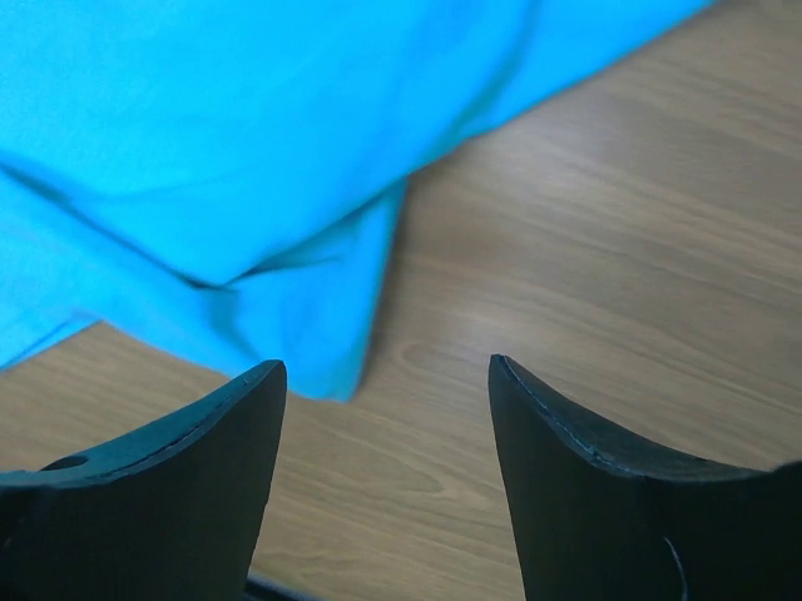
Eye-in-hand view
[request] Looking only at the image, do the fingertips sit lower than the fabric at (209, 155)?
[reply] yes
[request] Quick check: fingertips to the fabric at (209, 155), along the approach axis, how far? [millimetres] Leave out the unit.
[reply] 132
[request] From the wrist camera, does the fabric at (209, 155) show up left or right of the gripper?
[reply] left
